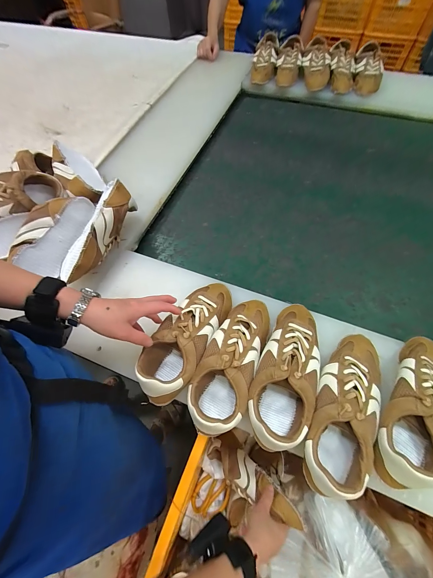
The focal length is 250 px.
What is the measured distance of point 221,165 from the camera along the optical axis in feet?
2.518

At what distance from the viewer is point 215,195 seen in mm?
709

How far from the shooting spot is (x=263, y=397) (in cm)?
40.4

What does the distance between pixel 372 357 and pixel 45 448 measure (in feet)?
1.529

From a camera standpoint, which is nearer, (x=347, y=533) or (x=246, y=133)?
(x=347, y=533)

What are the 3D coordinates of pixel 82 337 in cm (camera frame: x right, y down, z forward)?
(-24.9, 9.0, 45.6)

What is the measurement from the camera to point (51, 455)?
10.06 inches

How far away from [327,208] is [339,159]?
0.754ft

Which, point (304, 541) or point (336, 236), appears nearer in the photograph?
point (304, 541)

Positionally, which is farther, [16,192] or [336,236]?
[336,236]

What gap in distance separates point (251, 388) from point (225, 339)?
0.083 meters

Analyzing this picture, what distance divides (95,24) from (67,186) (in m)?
1.969

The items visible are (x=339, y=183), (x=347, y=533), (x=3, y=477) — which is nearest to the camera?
(x=3, y=477)

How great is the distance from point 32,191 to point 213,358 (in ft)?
1.924

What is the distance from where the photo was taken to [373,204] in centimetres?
68.5

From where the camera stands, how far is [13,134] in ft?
2.647

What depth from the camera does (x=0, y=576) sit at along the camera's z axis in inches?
9.36

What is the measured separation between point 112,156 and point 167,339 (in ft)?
2.187

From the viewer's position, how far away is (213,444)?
0.571 metres

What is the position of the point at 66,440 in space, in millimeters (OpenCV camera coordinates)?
(-167, 169, 273)

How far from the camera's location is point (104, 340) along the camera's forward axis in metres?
0.464

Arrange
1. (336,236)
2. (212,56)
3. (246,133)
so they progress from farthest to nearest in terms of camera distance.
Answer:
1. (212,56)
2. (246,133)
3. (336,236)

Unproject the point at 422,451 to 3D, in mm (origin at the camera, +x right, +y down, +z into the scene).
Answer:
(307, 242, 366)
